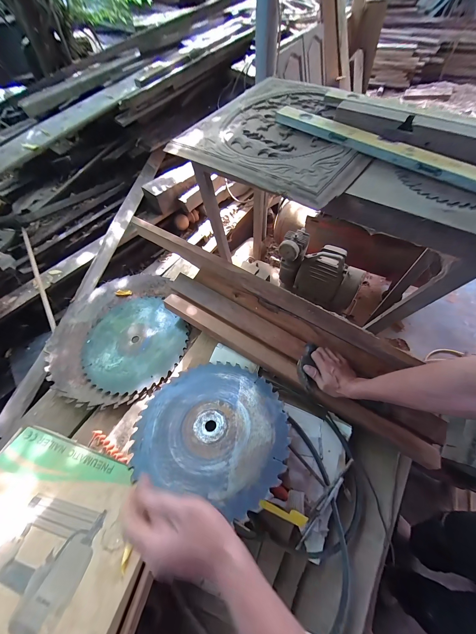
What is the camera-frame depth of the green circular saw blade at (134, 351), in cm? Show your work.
Edge pixels: (82, 347), (186, 347)
Physical size across the line of sight: about 33.1 cm
Apparent size = 186 - 82 = 104 px
Focal length: about 230 px
Depth = focal length * physical size / apparent size = 230 * 33.1 / 104 = 73.2 cm
